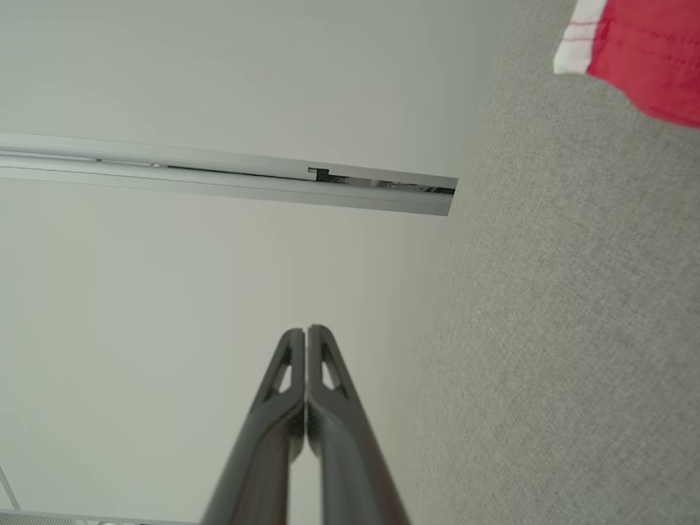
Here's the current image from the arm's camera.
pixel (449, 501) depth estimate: 0.287 meters
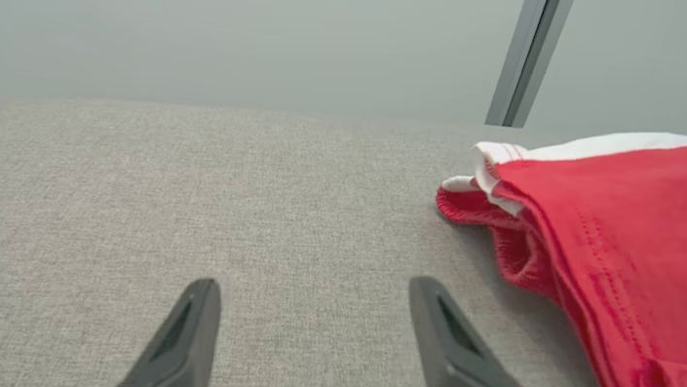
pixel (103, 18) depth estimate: 0.617 meters
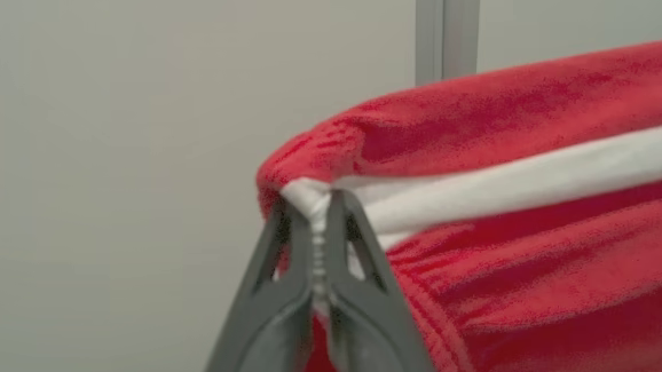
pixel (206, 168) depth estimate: 0.469 meters
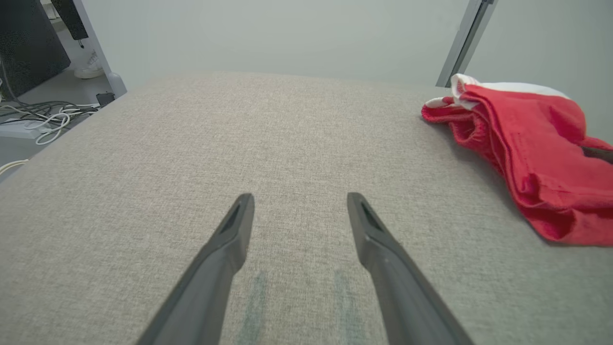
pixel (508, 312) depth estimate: 0.132 meters
